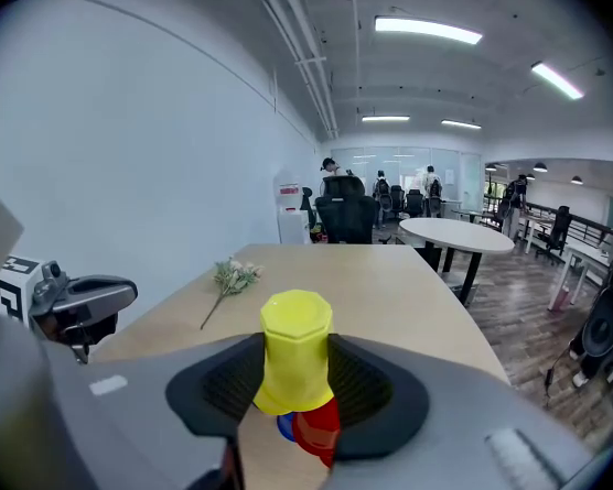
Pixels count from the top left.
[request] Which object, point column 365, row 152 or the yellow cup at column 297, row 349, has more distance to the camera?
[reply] point column 365, row 152
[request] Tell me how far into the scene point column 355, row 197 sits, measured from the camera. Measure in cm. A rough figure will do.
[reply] 115
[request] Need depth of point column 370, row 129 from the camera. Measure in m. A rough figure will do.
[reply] 4.23
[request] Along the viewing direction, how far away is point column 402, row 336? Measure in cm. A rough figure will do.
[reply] 32
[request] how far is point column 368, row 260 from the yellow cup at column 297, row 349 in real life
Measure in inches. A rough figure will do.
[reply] 28
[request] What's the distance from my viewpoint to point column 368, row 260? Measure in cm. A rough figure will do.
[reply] 73
